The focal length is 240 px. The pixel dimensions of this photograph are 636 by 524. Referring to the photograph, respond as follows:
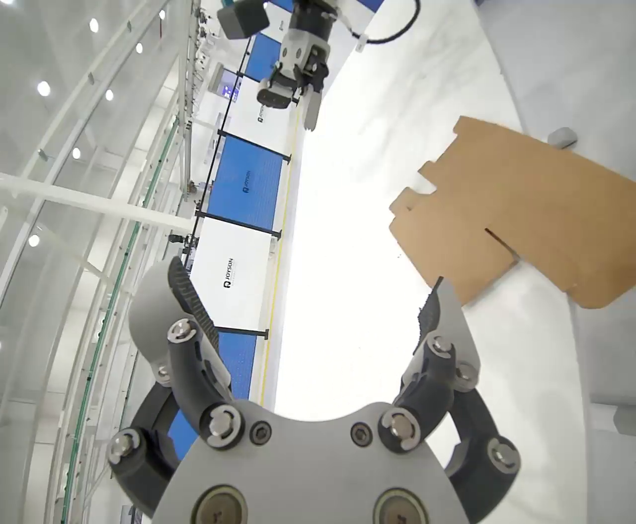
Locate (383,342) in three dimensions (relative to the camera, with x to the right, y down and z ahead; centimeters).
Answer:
(9.7, 9.7, 31.0)

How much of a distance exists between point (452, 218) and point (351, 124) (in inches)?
15.93

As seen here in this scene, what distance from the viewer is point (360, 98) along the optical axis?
1.706ft

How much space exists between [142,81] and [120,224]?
3.347 m

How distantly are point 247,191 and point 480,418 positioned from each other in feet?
12.383

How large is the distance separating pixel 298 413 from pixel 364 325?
26.6cm

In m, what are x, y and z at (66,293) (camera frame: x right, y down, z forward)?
(-4.527, 0.456, 4.148)

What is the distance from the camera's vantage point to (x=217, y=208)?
10.612 ft

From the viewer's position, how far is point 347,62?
630mm

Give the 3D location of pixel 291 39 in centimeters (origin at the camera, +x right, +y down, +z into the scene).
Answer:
(-2.4, -31.0, 30.5)

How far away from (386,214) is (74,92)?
6.067m

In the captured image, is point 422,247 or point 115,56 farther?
point 115,56

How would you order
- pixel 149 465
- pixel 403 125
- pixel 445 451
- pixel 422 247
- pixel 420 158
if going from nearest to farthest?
pixel 149 465, pixel 445 451, pixel 422 247, pixel 420 158, pixel 403 125

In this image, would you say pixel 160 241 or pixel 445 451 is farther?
pixel 160 241

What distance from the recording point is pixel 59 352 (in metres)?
4.161

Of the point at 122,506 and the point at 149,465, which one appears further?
the point at 122,506

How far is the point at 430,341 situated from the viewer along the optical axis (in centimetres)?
8.7

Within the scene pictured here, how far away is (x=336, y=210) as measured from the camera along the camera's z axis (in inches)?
20.34

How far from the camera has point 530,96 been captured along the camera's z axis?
202 millimetres

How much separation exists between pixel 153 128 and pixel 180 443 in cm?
637.8

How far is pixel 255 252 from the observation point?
130.11 inches

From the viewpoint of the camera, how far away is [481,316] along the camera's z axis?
0.211 m

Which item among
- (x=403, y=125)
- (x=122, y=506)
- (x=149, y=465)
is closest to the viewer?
(x=149, y=465)
